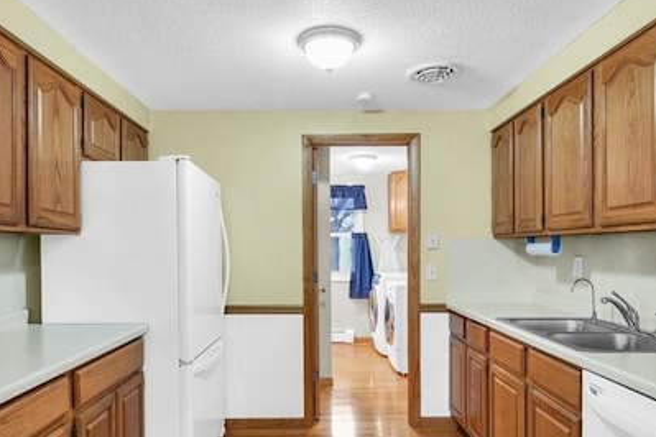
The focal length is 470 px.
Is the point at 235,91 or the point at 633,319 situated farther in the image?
the point at 235,91

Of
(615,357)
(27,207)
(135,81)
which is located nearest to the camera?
(615,357)

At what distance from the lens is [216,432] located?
2841 millimetres

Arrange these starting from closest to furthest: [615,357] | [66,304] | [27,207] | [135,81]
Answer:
[615,357] < [27,207] < [66,304] < [135,81]

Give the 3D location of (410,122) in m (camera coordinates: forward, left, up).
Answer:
(3.37, -0.58, 0.68)

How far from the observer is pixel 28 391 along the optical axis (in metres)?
1.40

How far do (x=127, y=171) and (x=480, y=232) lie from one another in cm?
237

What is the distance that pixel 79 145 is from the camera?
7.67 feet

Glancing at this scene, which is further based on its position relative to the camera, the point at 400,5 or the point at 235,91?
the point at 235,91

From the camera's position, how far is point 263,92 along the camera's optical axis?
296 cm

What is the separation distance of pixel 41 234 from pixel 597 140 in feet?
8.52

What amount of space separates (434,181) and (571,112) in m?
1.13

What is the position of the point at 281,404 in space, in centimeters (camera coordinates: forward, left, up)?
(320, 33, -131)

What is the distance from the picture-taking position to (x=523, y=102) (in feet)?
9.39

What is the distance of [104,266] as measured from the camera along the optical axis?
89.6 inches

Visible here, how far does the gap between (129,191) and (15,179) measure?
1.76ft

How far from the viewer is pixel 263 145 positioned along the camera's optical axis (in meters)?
3.32

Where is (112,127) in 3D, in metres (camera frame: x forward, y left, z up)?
(2.72, 1.27, 0.53)

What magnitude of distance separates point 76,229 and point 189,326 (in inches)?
28.8

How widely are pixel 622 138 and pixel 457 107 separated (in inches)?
58.0

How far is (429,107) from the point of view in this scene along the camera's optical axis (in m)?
3.31

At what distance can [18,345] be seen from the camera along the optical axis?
182 centimetres
